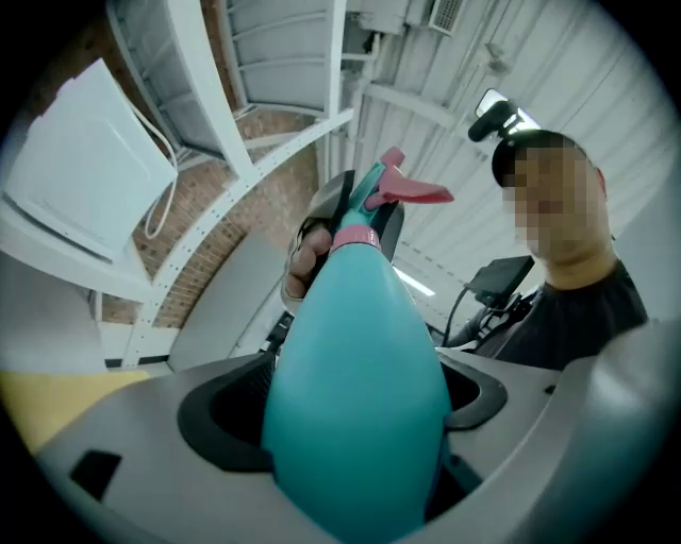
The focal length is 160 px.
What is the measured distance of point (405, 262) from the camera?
3022 millimetres

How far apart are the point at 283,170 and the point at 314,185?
2.095 feet

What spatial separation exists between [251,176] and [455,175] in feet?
5.657

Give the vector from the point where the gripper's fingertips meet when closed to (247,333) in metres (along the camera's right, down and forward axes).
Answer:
(-0.752, 0.406, 0.951)

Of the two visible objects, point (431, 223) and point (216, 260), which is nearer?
point (216, 260)

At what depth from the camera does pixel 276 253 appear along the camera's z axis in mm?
1231

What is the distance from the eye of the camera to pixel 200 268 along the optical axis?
1.032 m

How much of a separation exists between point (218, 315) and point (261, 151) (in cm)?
123.2

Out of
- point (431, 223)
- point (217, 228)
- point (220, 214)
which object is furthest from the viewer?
point (431, 223)

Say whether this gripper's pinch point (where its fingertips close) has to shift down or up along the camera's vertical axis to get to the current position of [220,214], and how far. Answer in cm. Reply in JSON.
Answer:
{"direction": "up", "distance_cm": 21.7}

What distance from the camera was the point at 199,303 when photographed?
104.6cm

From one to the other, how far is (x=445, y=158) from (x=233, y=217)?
193.1 cm

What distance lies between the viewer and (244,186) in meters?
0.389

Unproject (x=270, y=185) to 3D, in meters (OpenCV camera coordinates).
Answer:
(-0.675, -0.780, 1.263)

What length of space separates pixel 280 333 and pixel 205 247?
4.289 ft

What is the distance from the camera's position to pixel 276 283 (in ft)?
3.841

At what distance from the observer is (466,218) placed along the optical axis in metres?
1.543

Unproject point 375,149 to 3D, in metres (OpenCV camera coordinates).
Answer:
(0.313, -1.348, 1.495)

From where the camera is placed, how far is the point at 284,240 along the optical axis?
2.012m

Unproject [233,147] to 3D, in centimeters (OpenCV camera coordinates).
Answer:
(-27.1, -30.2, 28.2)

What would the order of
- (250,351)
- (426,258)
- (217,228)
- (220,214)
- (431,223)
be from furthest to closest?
(426,258), (431,223), (250,351), (217,228), (220,214)

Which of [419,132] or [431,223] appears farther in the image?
[431,223]

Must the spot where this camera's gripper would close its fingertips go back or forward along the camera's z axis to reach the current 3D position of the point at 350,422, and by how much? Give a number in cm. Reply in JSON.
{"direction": "back", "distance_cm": 6.2}

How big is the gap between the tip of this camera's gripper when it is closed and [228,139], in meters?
0.479

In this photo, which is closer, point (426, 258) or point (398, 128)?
point (398, 128)

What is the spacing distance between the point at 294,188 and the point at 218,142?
1487 millimetres

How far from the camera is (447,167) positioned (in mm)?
1233
